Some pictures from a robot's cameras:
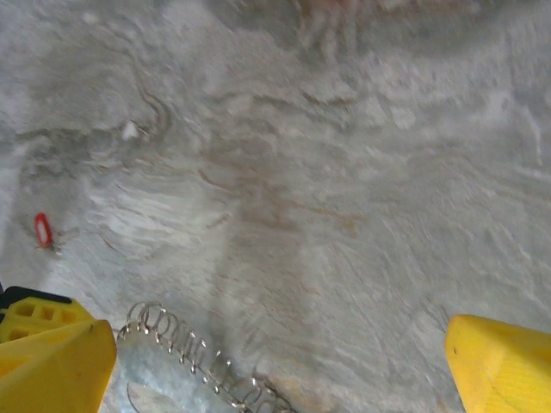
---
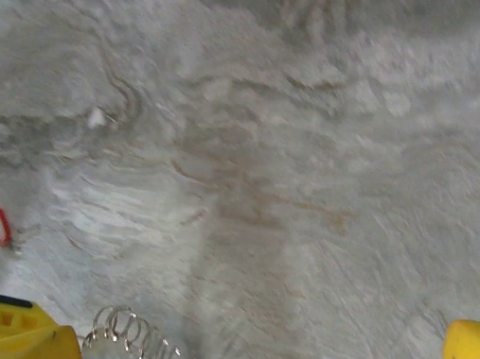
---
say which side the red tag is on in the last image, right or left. left
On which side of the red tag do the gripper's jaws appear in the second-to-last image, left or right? right
